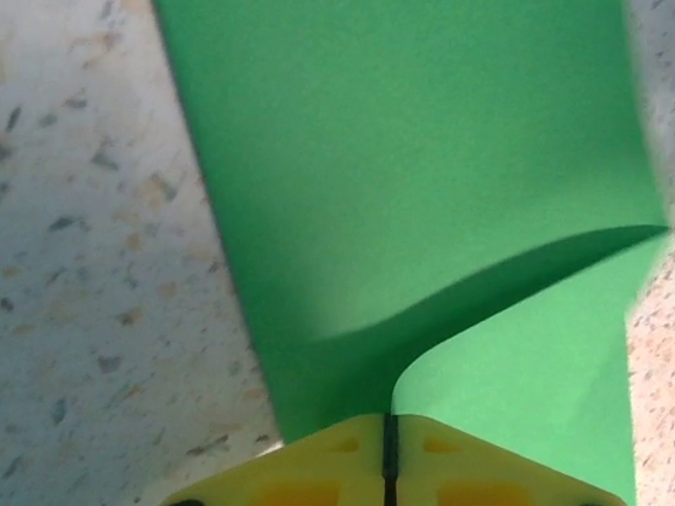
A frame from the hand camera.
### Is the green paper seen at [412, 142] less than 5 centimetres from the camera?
No

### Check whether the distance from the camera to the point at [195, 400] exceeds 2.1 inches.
Yes

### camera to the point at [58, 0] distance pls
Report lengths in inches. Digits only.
2.9

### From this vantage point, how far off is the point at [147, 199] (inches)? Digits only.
3.3

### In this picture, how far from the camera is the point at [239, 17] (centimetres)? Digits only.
8.5

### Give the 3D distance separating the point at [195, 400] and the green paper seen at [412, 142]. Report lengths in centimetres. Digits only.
5.9

